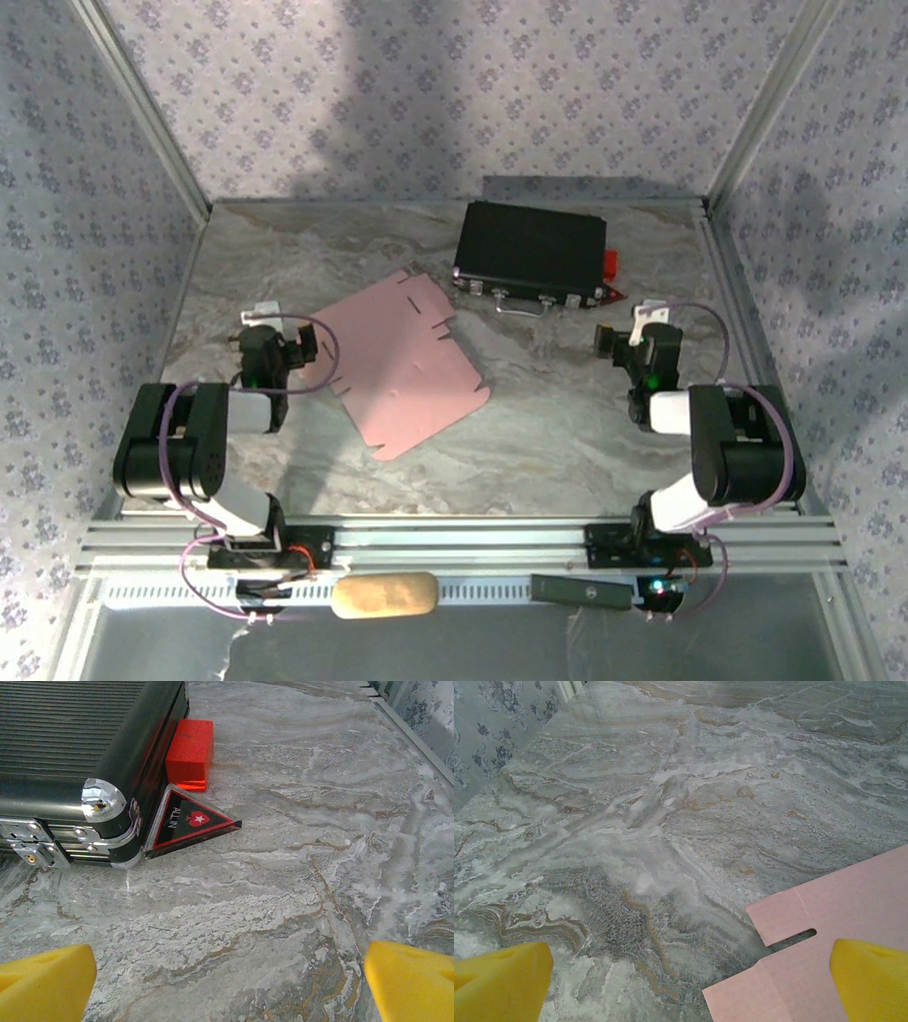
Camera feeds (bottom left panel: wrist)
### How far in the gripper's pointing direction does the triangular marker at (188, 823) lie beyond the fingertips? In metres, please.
0.116 m more.

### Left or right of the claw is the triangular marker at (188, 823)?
Left, that's it.

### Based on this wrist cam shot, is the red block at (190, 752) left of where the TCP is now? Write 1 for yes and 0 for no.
1

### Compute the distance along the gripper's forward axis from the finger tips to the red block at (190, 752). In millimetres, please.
Looks like 155 mm.

